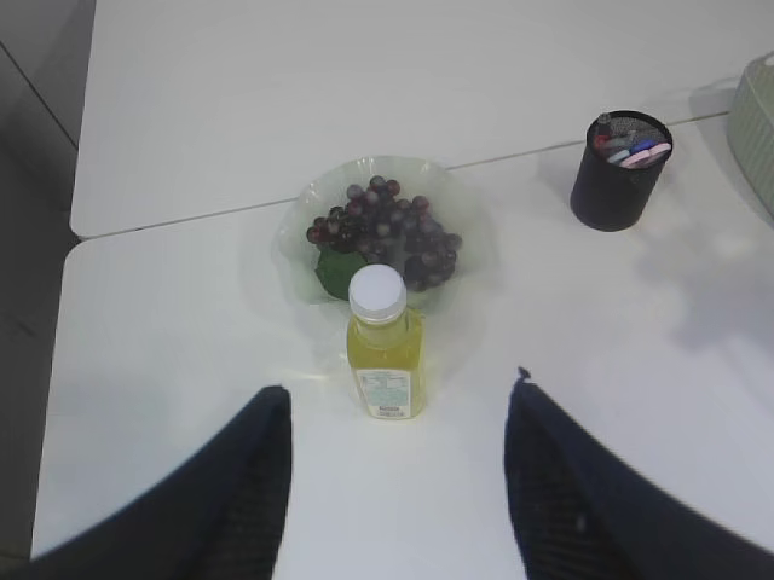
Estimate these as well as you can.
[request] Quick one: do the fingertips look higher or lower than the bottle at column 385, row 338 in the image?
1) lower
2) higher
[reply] 1) lower
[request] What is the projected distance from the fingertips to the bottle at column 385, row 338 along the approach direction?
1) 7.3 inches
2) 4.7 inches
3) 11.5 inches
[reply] 3) 11.5 inches
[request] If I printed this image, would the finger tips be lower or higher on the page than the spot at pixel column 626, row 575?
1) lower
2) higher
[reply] 2) higher
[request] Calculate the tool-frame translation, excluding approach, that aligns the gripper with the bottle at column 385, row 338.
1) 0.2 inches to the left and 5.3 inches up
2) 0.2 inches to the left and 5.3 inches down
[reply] 2) 0.2 inches to the left and 5.3 inches down
